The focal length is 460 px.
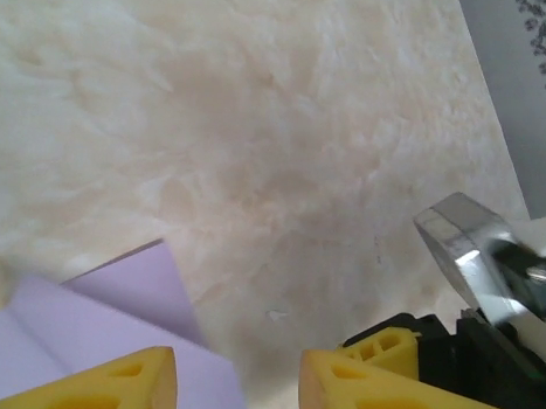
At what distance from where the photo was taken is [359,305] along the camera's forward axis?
0.324 metres

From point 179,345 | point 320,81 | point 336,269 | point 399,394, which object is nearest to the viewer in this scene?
point 399,394

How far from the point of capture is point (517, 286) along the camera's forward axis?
0.550 ft

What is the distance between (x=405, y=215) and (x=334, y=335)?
136mm

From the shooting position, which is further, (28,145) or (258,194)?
(258,194)

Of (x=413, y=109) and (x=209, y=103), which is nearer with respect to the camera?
(x=209, y=103)

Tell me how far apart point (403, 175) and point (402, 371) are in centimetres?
21.4

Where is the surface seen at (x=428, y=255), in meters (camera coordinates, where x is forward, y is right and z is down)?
(0.400, 0.131, 0.043)

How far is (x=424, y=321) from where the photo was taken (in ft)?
0.777

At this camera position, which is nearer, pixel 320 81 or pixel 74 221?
pixel 74 221

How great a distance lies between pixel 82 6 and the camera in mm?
226

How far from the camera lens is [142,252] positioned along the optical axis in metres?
0.220

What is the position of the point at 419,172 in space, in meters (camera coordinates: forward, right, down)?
(0.421, 0.129, -0.029)

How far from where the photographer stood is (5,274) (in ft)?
0.579

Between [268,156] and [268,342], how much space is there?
114mm

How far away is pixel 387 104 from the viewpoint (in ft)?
1.344

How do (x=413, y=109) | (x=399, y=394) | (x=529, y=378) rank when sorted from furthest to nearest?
(x=413, y=109)
(x=529, y=378)
(x=399, y=394)

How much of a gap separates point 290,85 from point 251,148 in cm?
6.7

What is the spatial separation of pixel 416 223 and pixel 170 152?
129 mm

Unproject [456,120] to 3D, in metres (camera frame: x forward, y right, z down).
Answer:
(0.499, 0.192, -0.088)

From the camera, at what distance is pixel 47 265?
0.188 meters

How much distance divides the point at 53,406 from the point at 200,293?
17.2cm

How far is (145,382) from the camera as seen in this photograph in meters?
0.074
